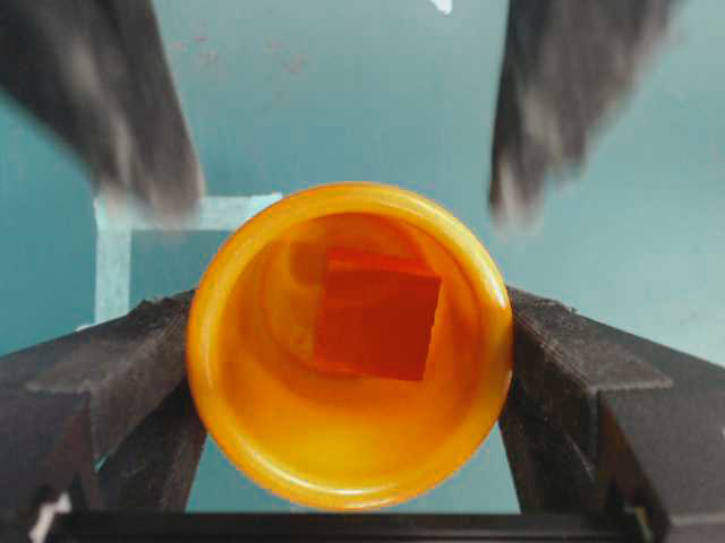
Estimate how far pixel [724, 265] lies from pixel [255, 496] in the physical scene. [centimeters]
18.6
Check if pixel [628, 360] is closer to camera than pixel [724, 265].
Yes
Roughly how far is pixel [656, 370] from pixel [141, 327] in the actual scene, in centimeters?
7.3
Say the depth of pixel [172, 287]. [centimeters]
25.3
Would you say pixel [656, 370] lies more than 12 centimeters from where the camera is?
No
